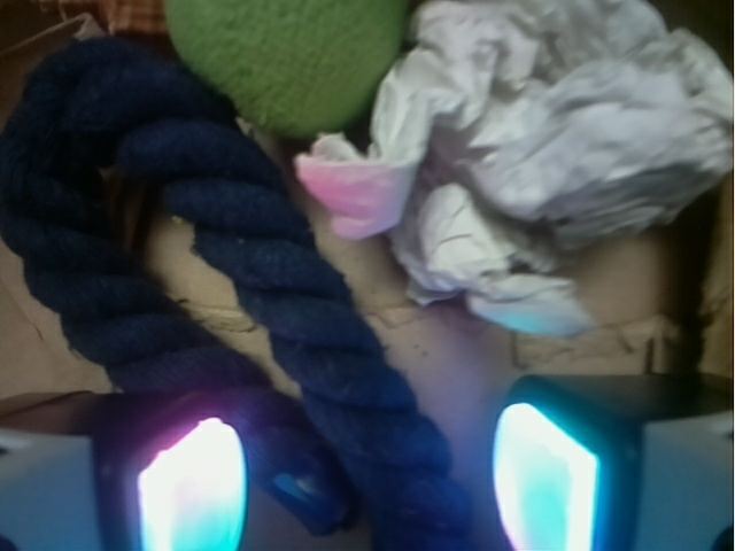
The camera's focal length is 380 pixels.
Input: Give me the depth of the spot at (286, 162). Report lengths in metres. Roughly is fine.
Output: 0.07m or so.
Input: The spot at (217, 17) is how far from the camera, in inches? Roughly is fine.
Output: 2in, roughly.
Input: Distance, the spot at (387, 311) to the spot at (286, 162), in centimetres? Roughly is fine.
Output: Just about 3cm.
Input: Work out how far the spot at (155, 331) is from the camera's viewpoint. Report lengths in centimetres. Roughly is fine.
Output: Somewhere near 6cm.
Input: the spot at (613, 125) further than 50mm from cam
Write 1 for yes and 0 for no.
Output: 0
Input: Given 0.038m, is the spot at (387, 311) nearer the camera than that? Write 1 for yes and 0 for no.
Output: 0
